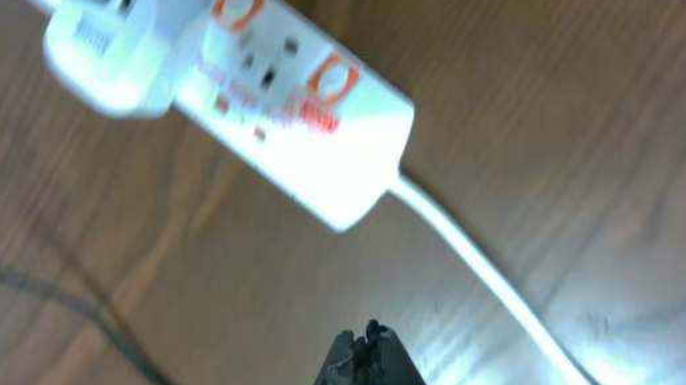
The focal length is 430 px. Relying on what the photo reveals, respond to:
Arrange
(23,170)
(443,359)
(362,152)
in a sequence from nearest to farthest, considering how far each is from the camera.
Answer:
(362,152) → (443,359) → (23,170)

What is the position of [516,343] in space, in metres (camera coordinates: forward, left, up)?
(0.214, -0.089, -0.077)

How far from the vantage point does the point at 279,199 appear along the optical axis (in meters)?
0.226

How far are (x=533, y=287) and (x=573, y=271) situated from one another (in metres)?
0.020

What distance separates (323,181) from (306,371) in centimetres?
11.1

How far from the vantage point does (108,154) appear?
0.238 meters

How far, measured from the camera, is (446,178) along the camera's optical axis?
211mm

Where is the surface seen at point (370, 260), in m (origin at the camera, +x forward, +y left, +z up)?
(0.222, -0.014, -0.035)

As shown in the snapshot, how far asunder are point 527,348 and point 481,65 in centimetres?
14.3

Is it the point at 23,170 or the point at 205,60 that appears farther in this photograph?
the point at 23,170

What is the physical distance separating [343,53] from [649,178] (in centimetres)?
15.3

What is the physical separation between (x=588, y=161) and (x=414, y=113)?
8.5 centimetres

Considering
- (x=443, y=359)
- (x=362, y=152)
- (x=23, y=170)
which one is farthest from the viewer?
(x=23, y=170)

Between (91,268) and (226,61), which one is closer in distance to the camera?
(226,61)

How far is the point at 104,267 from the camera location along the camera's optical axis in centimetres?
24.7

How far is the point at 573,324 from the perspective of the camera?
209 millimetres

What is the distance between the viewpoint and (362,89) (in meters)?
0.191

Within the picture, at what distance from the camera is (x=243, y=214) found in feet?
0.755

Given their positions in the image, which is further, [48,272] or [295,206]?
[48,272]

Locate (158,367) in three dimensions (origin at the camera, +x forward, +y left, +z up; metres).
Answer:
(0.249, 0.107, -0.102)

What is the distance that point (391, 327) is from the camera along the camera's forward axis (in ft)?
0.734

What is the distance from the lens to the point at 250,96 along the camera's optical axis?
7.76 inches

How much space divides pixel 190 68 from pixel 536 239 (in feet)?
0.595
